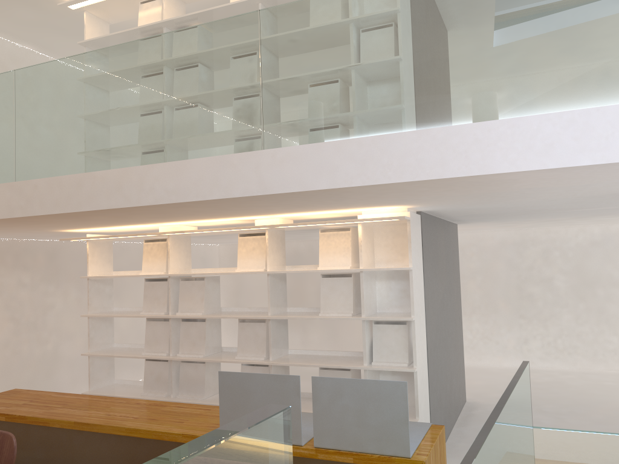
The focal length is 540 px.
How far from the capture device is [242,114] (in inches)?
111

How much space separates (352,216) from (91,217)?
73.5 inches

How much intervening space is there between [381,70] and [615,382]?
533cm

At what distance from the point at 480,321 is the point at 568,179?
17.1ft

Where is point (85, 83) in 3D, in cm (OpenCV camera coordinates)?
(-136, -90, 326)

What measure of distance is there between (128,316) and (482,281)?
4829mm

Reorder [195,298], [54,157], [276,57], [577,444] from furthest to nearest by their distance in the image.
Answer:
[195,298] > [54,157] > [276,57] > [577,444]

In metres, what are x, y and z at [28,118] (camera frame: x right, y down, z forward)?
(-1.80, -0.73, 3.44)

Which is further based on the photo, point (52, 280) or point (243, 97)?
point (52, 280)

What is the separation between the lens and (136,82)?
10.2 feet

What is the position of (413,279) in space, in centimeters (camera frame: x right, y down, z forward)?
(68, 31, 353)

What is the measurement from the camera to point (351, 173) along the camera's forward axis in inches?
96.5

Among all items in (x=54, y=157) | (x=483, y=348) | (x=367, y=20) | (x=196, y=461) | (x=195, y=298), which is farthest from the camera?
(x=483, y=348)

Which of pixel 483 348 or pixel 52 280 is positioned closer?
pixel 52 280

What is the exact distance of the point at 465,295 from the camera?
24.2 ft

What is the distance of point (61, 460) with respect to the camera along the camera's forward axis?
3163 millimetres

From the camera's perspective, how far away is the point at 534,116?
2154 mm

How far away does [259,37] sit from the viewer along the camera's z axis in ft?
9.16

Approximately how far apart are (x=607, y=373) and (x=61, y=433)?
20.2 ft

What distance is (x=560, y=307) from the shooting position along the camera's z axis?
6923 mm

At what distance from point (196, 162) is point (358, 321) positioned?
18.4 ft

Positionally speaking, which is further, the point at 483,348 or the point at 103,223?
the point at 483,348

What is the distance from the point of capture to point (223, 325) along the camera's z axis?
8.89m
